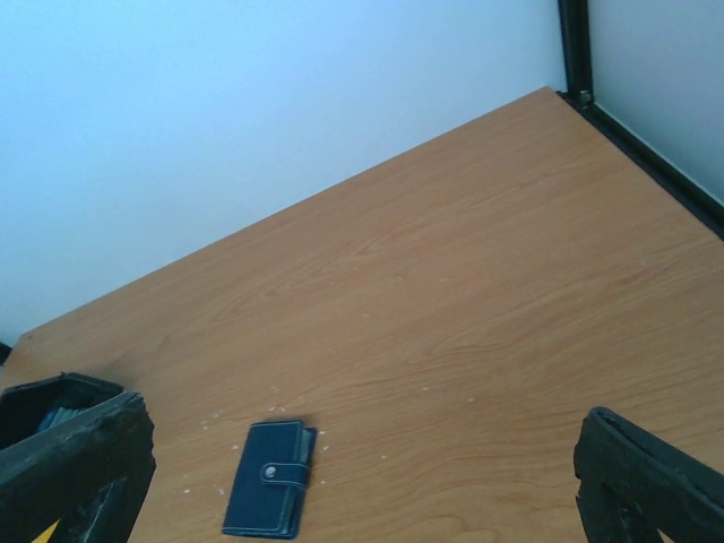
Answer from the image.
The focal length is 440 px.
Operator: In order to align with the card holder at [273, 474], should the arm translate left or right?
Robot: left
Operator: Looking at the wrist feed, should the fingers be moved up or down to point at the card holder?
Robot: down
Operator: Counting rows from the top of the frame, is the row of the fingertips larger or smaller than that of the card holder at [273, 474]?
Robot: smaller
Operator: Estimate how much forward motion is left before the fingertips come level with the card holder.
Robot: roughly 8.3 inches
